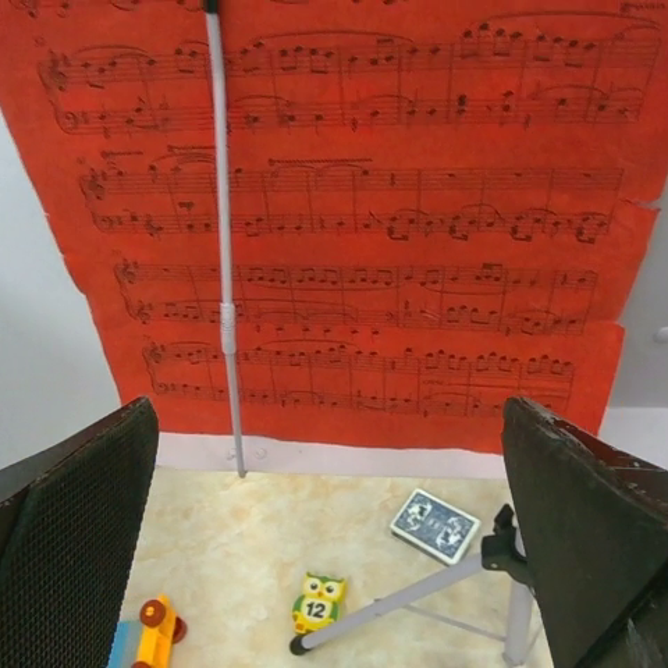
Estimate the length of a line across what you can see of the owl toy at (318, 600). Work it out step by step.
Real size ≈ 5.8 cm
Edge pixels: (311, 631), (324, 577)
Size in pixels = √((324 - 311)² + (631 - 577)²) = 56 px
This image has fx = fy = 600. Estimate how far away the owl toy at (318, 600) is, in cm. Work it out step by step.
Depth = focal length × real size / size in pixels = 600 × 5.8 / 56 = 62.1 cm
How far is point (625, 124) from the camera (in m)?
0.172
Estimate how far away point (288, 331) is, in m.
0.240
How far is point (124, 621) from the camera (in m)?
0.705
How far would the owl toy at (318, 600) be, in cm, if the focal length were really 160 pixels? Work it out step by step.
Depth = focal length × real size / size in pixels = 160 × 5.8 / 56 = 16.6 cm
